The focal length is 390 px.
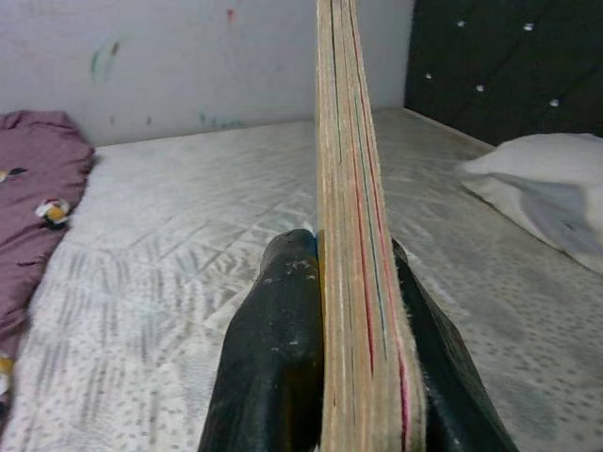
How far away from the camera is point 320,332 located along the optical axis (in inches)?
2.46

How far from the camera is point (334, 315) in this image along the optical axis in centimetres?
6.4

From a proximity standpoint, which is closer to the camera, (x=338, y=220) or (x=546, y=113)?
(x=338, y=220)

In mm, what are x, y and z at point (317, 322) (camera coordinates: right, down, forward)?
(3, 16, 64)

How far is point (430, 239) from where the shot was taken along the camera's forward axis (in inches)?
30.19

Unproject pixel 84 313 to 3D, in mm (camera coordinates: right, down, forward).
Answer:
(-350, 141, 613)

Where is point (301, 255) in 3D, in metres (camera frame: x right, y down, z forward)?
(0.000, 0.006, 0.078)

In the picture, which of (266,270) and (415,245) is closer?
(266,270)

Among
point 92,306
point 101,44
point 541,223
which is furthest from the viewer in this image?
point 101,44

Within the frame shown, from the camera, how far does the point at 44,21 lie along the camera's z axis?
109.4 cm

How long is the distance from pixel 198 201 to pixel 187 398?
21.04 inches

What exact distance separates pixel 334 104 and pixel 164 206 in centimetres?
86.3

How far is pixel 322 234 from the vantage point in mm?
79

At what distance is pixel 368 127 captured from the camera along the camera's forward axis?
101 millimetres

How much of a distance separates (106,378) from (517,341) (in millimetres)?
571

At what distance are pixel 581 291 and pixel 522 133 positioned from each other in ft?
1.96

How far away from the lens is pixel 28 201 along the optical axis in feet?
2.86

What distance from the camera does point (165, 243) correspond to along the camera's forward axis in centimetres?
77.7

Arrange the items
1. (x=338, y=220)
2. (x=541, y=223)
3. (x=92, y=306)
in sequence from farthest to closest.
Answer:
(x=541, y=223)
(x=92, y=306)
(x=338, y=220)

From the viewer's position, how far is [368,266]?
0.07 meters

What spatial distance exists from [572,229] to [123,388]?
0.77m

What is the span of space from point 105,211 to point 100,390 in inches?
20.11
